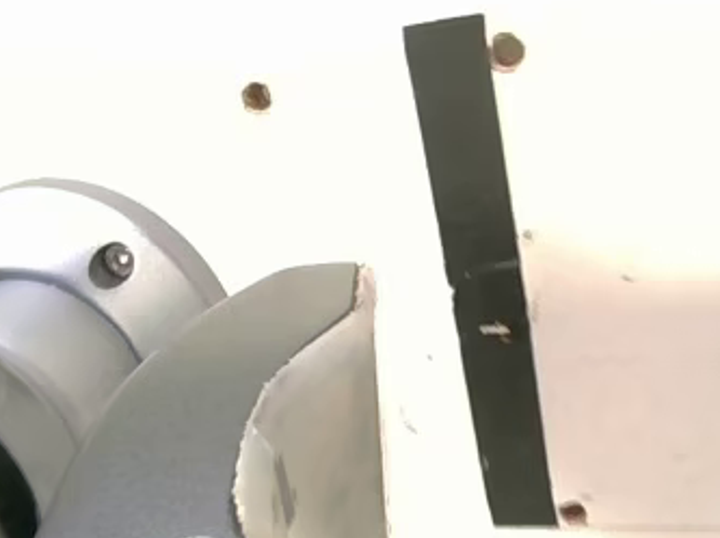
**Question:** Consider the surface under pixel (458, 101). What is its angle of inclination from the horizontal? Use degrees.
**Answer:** 0°

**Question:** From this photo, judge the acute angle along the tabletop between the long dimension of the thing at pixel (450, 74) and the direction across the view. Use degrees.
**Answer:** 78°

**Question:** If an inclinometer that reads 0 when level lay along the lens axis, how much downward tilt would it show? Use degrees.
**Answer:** 63°

